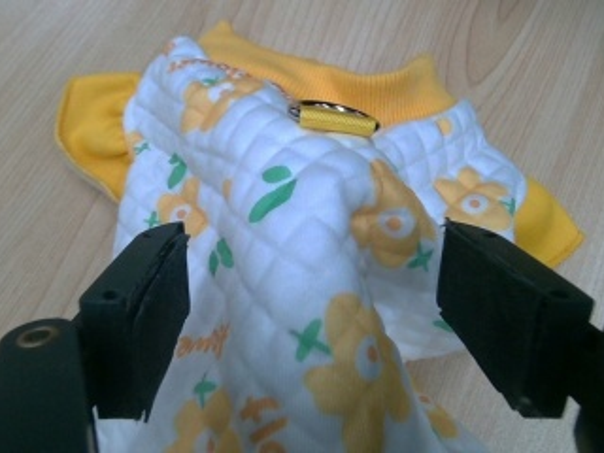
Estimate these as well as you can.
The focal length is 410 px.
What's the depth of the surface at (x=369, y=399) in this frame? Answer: It's 7.8 cm away.
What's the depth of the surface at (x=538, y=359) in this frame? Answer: It's 7.1 cm away.
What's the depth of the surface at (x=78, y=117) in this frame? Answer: It's 17.2 cm away.
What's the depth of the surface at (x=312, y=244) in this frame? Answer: It's 8.6 cm away.
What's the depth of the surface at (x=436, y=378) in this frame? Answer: It's 16.4 cm away.
